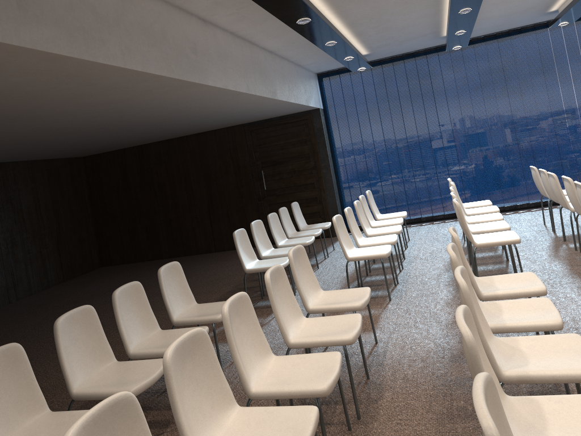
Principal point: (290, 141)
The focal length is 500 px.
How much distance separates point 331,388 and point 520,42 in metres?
7.85

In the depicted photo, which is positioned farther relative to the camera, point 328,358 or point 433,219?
point 433,219

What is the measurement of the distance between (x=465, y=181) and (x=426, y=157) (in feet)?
2.60

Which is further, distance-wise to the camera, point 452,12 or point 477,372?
point 452,12

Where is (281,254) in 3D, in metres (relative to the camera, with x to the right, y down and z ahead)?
(-0.11, 1.39, 6.10)

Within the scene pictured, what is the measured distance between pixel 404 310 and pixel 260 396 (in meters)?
2.55

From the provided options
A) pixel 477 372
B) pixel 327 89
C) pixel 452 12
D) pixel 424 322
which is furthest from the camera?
pixel 327 89

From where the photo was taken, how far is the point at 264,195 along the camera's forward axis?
387 inches

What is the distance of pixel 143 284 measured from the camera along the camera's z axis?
8.21 metres

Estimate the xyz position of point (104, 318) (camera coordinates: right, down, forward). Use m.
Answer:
(-2.40, 2.29, 6.41)

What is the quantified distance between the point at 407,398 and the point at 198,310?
1941 millimetres

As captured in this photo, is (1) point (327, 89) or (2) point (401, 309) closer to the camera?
(2) point (401, 309)

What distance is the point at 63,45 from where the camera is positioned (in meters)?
3.01

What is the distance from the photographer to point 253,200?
388 inches

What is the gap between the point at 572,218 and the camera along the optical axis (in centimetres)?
738

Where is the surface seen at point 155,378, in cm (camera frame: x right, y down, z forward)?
(-82, 143, 300)

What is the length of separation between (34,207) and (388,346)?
7.90 m

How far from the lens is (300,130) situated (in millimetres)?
9629

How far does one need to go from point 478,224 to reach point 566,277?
44.4 inches

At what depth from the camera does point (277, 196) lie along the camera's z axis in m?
9.76

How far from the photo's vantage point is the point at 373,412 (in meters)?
3.02

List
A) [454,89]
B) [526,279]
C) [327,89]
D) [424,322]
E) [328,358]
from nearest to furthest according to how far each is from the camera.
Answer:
1. [328,358]
2. [526,279]
3. [424,322]
4. [454,89]
5. [327,89]

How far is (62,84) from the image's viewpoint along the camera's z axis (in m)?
3.75
